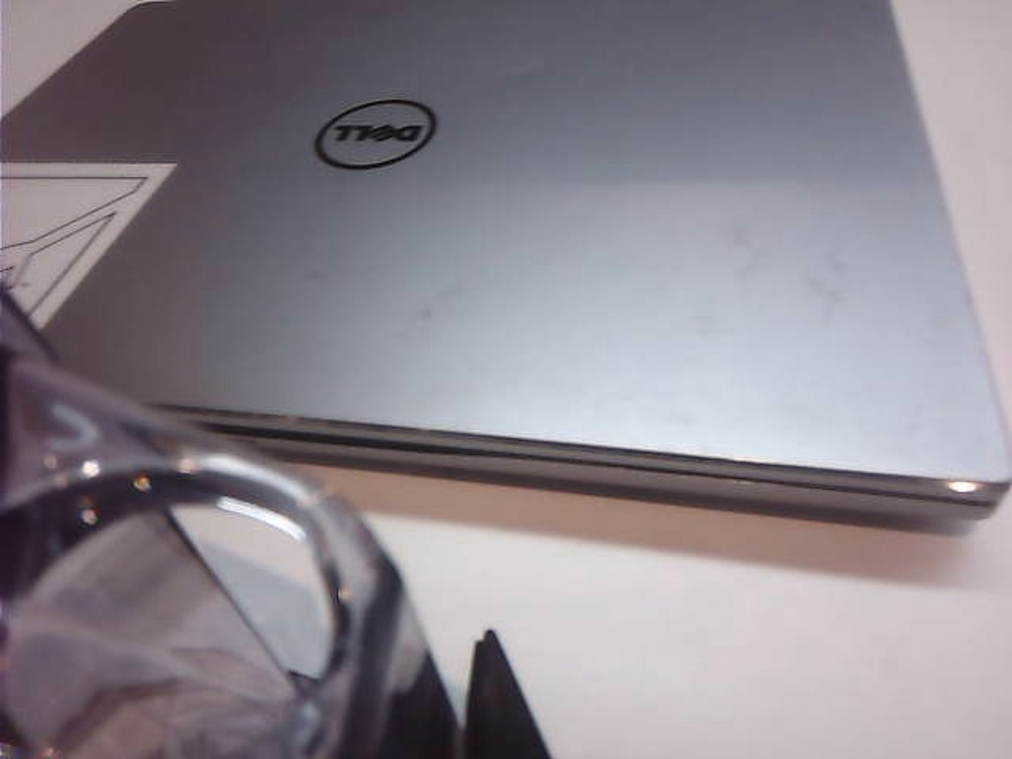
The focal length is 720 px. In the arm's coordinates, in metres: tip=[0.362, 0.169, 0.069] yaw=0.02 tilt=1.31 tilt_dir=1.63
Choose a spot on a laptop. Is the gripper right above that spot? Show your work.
Laptop: pixel (623, 245)
Going straight down, the gripper lands at: (478, 724)
Offset right in the image ≈ 0.031 m
Offset up in the image ≈ 0.110 m
Image right, in the arm's axes = (cos(yaw), sin(yaw)) = (cos(0.02), sin(0.02)) = (1.000, 0.020)
Image up, in the arm's axes = (-sin(yaw), cos(yaw)) = (-0.020, 1.000)
Move = offset right × image right + offset up × image up = 0.031 × (1.000, 0.020) + 0.110 × (-0.020, 1.000) = (0.029, 0.111) m
Target = tip + move = (0.362, 0.169) + (0.029, 0.111) = (0.391, 0.280) m
Distance to move = √(0.029² + 0.111²) = 0.115 m
Lined up (within 0.02 m)? 0.115 ≥ 0.02, so no
